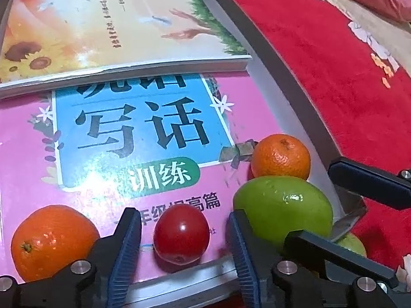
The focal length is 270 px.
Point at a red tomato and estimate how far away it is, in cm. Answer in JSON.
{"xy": [180, 237], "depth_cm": 11.4}
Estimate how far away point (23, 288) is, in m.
0.066
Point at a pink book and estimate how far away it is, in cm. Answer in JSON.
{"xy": [27, 162], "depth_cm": 13.6}
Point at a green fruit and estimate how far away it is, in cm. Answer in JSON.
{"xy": [284, 210], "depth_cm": 11.7}
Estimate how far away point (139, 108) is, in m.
0.174
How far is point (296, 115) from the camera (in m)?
0.195
